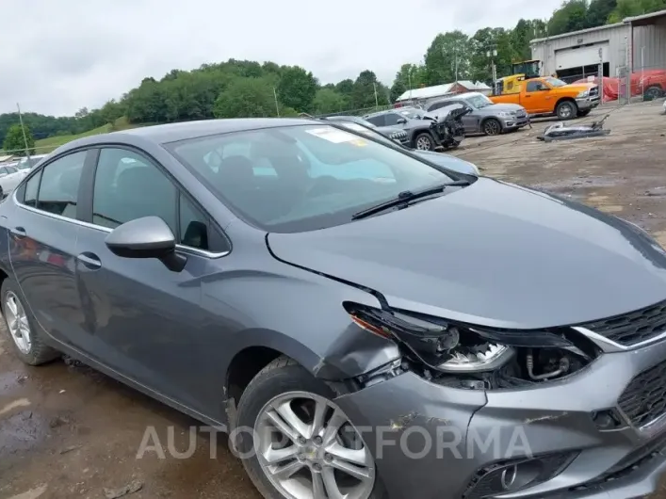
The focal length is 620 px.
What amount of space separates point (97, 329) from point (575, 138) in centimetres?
1521

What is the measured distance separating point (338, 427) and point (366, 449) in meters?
0.15

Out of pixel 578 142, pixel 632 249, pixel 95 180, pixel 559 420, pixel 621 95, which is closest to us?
pixel 559 420

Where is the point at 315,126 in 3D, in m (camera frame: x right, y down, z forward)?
(-0.11, -0.74, 3.74)

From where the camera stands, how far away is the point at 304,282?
87.9 inches

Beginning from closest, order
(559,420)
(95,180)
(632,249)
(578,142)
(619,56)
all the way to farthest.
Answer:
(559,420) < (632,249) < (95,180) < (578,142) < (619,56)

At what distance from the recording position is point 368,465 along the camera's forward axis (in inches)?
82.5

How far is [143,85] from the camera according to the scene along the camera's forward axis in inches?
1841

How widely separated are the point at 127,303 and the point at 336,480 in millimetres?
1319

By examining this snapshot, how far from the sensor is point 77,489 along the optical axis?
9.69 ft

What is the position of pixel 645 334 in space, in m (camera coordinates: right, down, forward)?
(1.02, 0.28, 2.02)

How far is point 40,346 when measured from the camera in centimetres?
425

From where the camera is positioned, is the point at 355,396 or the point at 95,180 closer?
the point at 355,396

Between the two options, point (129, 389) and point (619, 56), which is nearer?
point (129, 389)

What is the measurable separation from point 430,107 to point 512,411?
2285 cm

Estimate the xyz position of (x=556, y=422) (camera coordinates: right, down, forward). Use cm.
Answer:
(66, 51, 184)

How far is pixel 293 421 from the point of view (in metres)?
2.31

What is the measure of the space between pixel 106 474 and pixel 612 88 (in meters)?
35.4

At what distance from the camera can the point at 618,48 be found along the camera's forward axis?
141ft

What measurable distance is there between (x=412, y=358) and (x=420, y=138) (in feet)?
53.5

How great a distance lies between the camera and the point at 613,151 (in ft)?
42.0

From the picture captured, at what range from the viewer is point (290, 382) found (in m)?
2.22
